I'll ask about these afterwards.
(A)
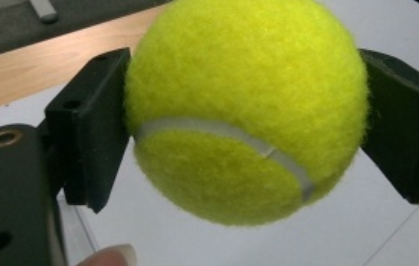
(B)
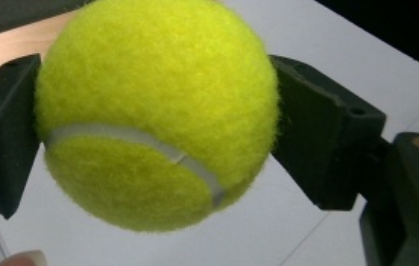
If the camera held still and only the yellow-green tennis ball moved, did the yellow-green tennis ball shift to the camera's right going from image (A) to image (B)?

no

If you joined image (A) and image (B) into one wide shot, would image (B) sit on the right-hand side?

yes

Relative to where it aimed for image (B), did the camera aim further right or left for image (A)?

left

